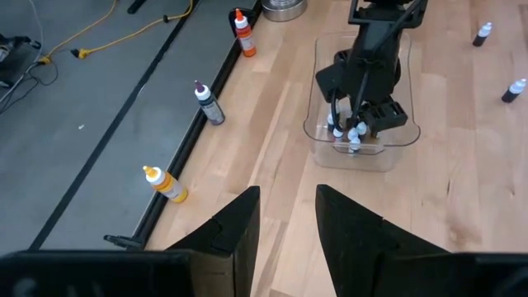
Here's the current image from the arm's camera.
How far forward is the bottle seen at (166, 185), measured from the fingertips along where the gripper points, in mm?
About 310 mm along the axis.

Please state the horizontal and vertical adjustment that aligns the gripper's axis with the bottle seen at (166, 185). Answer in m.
Go 0.183 m to the left and 0.154 m down.

